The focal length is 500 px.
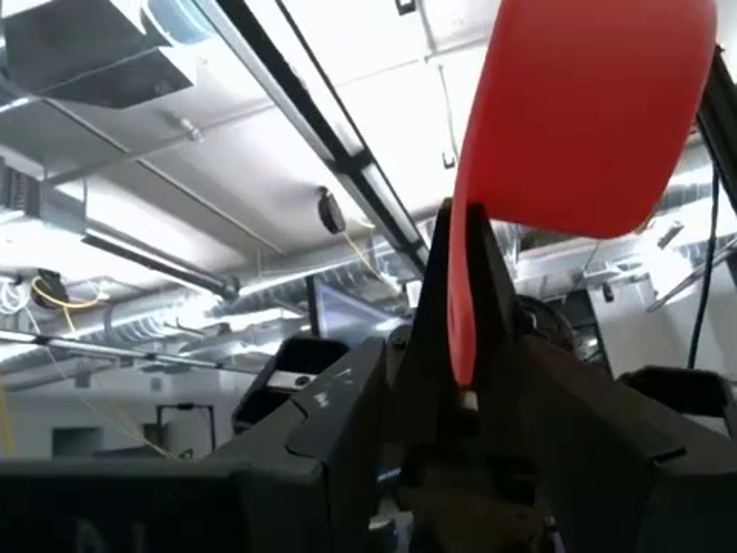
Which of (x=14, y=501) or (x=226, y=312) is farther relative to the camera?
(x=226, y=312)

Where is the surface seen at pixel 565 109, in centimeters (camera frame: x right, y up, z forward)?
(4.3, 3.6, 10.6)

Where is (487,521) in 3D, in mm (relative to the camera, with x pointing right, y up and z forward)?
(43, -89, 175)

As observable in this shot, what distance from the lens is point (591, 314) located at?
5.350 metres

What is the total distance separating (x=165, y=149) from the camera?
3382 mm

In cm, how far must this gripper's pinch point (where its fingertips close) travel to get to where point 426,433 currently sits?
6.0

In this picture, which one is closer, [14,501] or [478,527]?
[14,501]

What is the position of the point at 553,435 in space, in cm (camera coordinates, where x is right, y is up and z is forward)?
(3.2, -2.7, 8.2)

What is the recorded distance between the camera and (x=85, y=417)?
5.216m

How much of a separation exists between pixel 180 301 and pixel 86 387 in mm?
1501

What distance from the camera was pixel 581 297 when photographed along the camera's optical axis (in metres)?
5.396

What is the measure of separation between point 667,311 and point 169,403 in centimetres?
543.2

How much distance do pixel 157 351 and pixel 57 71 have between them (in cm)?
340.6

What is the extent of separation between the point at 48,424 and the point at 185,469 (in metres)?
6.154

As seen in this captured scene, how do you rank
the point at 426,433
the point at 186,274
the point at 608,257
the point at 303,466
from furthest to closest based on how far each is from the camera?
the point at 608,257, the point at 186,274, the point at 426,433, the point at 303,466

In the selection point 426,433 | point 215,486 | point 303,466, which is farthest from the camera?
point 426,433

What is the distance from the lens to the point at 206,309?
4.935m

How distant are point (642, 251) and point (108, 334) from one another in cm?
543.9

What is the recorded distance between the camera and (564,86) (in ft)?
0.339

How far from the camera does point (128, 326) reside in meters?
4.988

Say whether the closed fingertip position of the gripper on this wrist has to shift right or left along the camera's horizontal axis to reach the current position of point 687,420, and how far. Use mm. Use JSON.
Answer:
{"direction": "right", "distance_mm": 26}

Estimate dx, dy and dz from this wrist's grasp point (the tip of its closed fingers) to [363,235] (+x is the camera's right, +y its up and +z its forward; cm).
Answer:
(-5.5, 38.8, 441.9)

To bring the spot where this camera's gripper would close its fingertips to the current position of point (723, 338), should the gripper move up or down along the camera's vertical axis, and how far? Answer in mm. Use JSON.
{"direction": "down", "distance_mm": 599}

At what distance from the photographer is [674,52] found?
98 millimetres

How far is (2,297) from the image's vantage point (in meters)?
4.223

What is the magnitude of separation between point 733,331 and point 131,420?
615.8 centimetres

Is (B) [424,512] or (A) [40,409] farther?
(A) [40,409]
